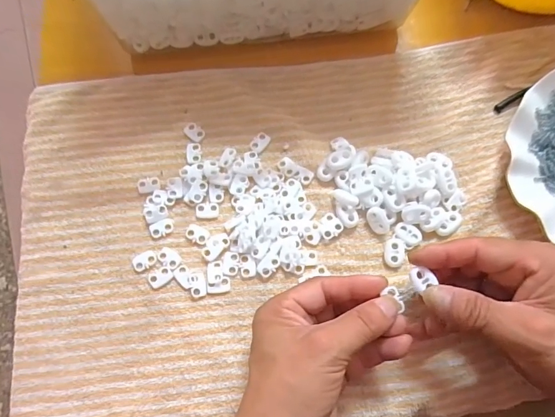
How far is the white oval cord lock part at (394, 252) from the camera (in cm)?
31.8
